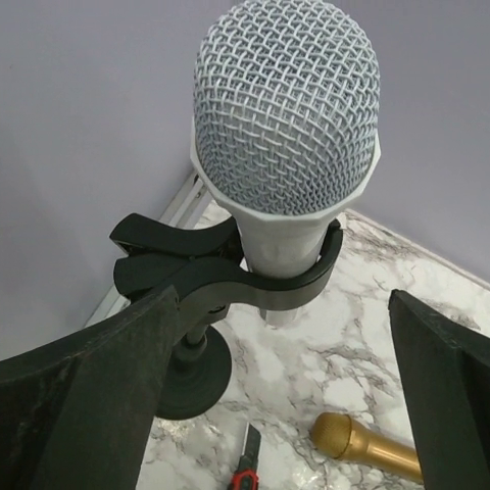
Question: Can you tell how far the gold microphone is from the camera? Give it in cm. Use a full sentence.
Answer: Relative to the camera, the gold microphone sits at a depth of 42.2 centimetres.

Question: The gripper must shift which way to line up with the gold microphone, left or right? Use a full sentence.
Answer: Compared with the jaws, the gold microphone is off to the right.

